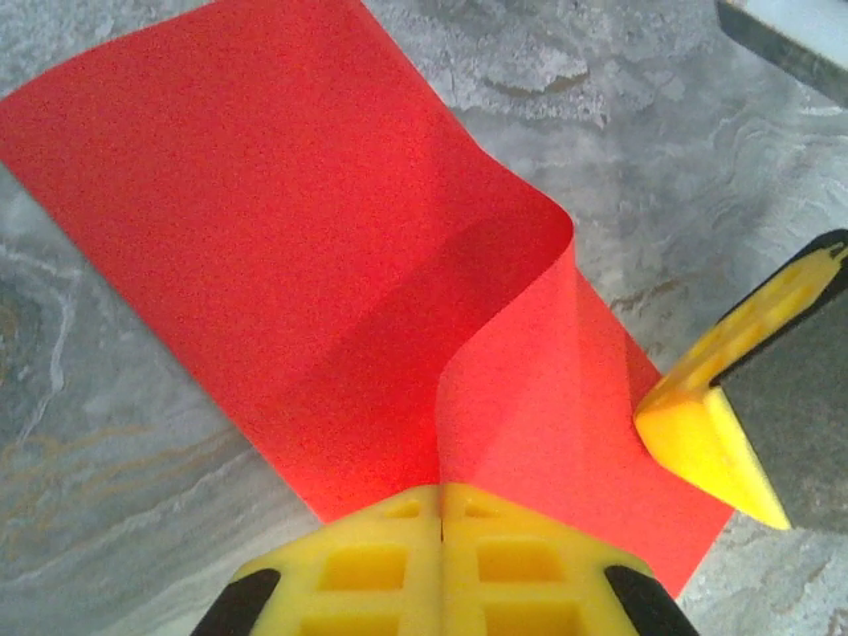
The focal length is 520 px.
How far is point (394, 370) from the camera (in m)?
0.128
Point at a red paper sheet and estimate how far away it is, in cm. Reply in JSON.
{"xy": [372, 294], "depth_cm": 13.1}
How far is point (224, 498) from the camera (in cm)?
11.2
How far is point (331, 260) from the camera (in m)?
0.129
